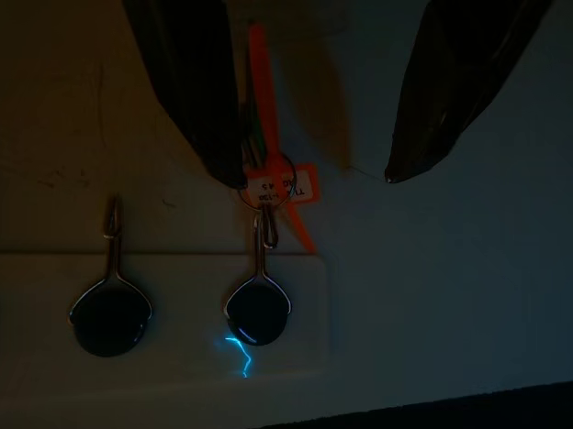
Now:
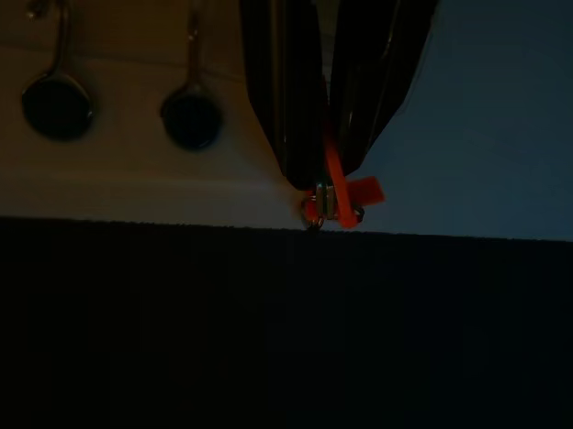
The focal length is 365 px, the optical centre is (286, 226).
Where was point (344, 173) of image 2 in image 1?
on the gripper
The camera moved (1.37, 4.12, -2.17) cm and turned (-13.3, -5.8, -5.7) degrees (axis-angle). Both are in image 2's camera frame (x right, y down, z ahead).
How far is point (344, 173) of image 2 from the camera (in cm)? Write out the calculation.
Same point in image 1: it moves with the camera, so can't triangulate
Depth ≈ 9.1 cm
